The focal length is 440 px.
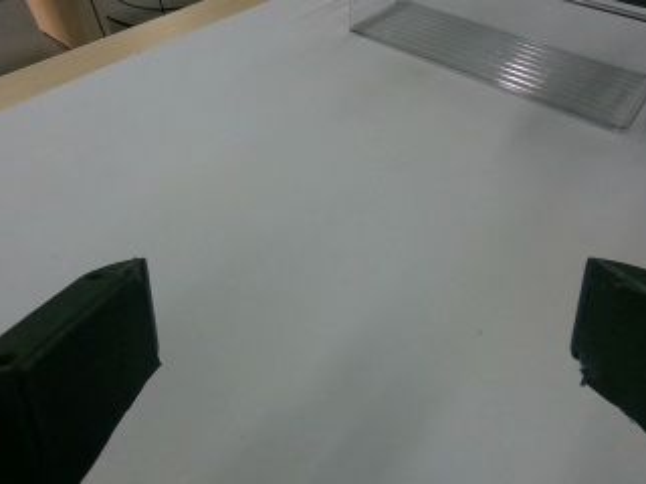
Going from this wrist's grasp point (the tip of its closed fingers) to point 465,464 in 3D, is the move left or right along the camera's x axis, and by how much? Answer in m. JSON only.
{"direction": "right", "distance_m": 0.043}

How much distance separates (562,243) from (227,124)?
0.231 metres

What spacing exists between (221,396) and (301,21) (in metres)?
0.373

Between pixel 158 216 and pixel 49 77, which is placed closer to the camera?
pixel 158 216

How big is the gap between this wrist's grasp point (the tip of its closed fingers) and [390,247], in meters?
0.130

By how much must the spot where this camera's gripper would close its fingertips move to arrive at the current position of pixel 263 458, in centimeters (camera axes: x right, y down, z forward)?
(-3.5, 7.8, 5.6)

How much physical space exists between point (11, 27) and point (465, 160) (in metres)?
2.343

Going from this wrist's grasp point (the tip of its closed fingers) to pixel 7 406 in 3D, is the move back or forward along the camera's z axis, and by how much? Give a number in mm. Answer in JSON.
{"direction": "back", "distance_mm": 56}

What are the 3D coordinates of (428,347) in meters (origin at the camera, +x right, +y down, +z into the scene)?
(0.049, 0.049, 0.200)

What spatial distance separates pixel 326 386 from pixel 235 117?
0.693 feet

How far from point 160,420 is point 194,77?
0.275m

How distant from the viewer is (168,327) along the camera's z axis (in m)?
0.205

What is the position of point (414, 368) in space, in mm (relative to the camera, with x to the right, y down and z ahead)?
(41, 56, 194)

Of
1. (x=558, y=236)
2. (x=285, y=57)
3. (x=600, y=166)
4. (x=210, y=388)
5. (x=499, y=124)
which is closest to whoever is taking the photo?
(x=210, y=388)

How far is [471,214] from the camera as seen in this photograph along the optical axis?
0.256 meters

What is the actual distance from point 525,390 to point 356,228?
0.116 meters

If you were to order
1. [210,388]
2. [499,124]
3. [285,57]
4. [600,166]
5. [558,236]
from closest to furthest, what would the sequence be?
[210,388] < [558,236] < [600,166] < [499,124] < [285,57]

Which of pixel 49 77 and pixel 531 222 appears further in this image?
pixel 49 77

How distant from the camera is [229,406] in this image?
182 millimetres

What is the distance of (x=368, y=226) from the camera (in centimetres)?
24.9

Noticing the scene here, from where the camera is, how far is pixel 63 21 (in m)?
1.600

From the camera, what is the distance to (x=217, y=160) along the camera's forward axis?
0.939 feet

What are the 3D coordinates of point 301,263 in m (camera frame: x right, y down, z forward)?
(-0.011, 0.011, 0.231)

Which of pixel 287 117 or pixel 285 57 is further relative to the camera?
pixel 285 57

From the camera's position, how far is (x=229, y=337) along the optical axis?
0.665 feet

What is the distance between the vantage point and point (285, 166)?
0.283 meters

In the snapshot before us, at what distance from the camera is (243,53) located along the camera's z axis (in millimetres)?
383
